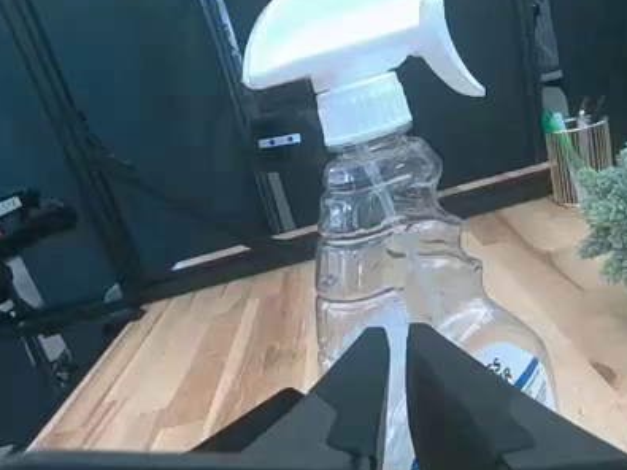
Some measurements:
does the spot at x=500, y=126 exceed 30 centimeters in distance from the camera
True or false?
True

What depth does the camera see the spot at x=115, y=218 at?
Approx. 77.4 centimeters

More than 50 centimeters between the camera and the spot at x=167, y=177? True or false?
True

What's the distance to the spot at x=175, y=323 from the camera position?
Approx. 67.9 centimeters

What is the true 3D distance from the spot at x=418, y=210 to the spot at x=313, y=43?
Approx. 6.3 centimeters

